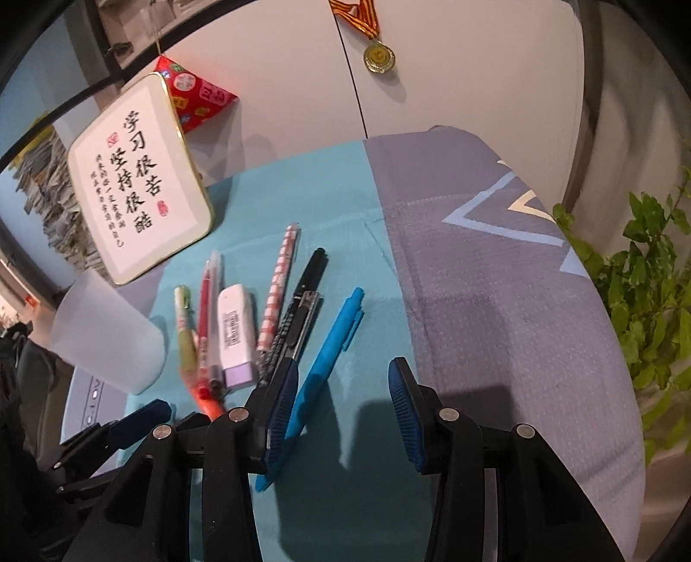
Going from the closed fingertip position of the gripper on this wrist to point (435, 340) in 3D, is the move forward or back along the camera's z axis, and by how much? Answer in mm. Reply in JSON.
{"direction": "forward", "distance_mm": 21}

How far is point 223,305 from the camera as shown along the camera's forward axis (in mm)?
184

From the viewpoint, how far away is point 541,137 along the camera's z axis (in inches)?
16.05

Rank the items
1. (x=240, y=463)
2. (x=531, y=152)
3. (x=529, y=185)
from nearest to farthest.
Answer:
1. (x=240, y=463)
2. (x=531, y=152)
3. (x=529, y=185)

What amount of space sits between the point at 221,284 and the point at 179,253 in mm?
114

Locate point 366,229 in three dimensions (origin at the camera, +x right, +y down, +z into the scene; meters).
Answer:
(0.020, -0.055, 0.218)

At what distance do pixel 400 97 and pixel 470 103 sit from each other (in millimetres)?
147

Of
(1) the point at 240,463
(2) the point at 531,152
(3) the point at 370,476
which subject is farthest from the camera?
(2) the point at 531,152

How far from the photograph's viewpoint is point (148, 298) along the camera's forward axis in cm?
24.8

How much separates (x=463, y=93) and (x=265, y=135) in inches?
16.73

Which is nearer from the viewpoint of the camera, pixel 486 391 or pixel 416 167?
pixel 486 391

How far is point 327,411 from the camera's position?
0.463ft

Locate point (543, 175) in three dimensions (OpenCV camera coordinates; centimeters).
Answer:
(51.2, -30.7, 48.6)

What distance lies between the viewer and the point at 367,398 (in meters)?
0.140

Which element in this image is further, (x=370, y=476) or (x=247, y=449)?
(x=370, y=476)

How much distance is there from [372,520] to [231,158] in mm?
667

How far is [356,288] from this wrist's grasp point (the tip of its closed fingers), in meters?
0.066

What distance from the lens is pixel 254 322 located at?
0.620 ft

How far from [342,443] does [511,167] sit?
26.25 inches

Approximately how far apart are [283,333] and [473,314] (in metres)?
0.123

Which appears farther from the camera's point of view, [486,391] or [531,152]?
[531,152]

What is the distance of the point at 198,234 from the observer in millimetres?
275

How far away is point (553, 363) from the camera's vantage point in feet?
0.390

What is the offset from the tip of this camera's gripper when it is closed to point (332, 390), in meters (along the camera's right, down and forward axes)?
(-0.007, 0.018, 0.019)

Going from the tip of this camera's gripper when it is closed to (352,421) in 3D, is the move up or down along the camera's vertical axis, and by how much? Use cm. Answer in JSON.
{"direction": "down", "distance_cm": 3.2}

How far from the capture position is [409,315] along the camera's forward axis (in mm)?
164

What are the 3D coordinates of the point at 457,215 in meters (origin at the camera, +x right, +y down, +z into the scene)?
(0.097, -0.068, 0.205)
